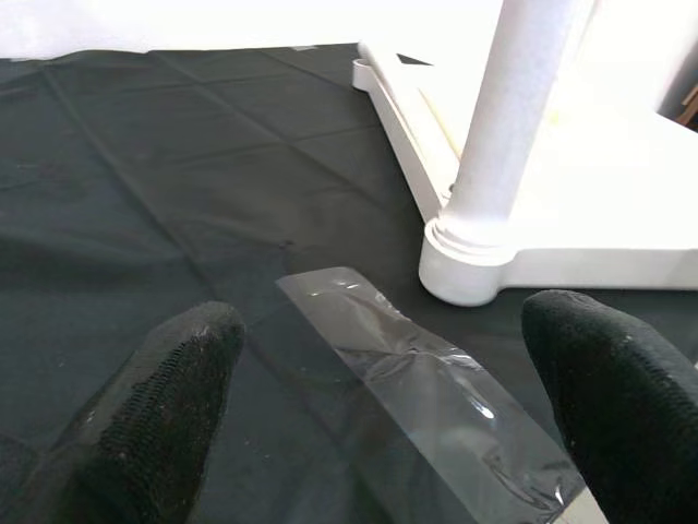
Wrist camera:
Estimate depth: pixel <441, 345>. The depth is 0.229 metres.
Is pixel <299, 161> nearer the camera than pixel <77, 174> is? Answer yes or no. no
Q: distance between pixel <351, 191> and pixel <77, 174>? Close to 0.206 metres.
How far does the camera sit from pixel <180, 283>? Approximately 0.243 metres.
